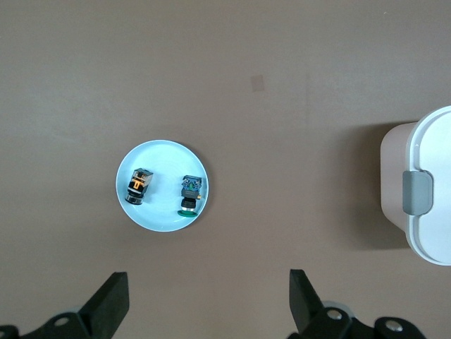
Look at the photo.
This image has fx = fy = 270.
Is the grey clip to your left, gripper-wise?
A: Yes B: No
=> B
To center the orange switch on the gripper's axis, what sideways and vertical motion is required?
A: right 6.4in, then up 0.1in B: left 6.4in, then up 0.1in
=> B
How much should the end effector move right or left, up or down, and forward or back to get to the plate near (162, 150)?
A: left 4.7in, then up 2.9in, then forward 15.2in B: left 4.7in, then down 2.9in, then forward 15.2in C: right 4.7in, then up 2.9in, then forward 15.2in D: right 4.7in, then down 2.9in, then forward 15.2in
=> A
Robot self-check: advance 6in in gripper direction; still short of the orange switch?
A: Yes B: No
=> A
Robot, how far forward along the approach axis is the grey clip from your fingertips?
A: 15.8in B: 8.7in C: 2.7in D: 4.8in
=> B
